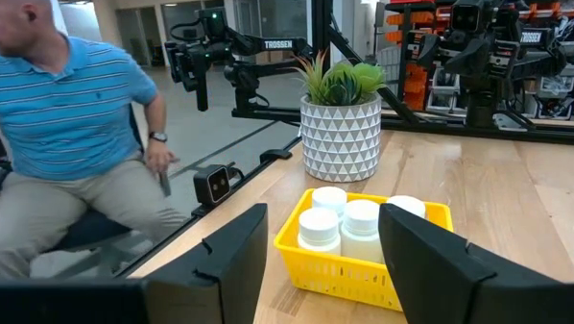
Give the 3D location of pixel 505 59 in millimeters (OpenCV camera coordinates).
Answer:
(341, -160, 477)

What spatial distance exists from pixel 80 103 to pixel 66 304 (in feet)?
3.002

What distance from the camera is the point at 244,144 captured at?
2860 millimetres

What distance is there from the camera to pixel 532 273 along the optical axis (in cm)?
5.9

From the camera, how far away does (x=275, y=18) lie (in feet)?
14.147

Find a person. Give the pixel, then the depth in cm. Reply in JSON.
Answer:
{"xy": [75, 132], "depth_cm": 80.0}

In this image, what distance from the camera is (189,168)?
241.8 centimetres

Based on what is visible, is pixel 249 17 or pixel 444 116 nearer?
pixel 444 116

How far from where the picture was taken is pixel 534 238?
343mm

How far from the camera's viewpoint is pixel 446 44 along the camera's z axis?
53.0cm

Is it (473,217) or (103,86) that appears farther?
(103,86)

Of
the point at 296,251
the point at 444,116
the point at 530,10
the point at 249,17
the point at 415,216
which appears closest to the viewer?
the point at 415,216

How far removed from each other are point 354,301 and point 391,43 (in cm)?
279.3

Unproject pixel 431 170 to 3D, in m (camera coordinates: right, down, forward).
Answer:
(0.243, 0.015, 0.520)

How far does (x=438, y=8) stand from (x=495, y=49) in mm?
2382

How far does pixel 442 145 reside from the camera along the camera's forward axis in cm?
61.9

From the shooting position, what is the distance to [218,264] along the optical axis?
2.51 inches

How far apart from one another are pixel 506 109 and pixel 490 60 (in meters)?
0.216
